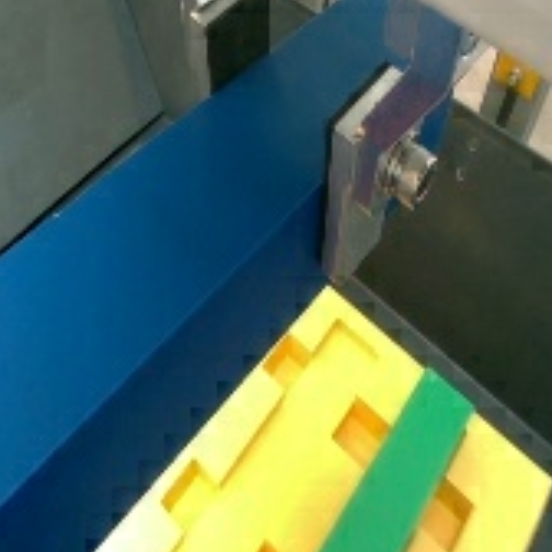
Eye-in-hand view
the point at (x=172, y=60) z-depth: 55.1 centimetres
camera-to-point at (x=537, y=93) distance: 40.7 centimetres
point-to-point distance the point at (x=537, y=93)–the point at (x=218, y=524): 34.0 centimetres
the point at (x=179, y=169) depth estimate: 13.1 centimetres
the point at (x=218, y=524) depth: 32.9 centimetres
